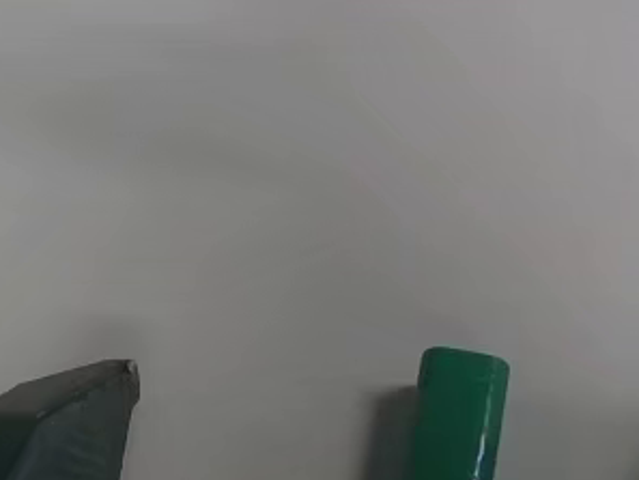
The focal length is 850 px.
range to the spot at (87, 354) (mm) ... 106
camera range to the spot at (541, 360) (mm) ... 101
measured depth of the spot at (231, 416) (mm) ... 100
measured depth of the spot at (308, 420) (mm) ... 99
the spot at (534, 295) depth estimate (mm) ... 106
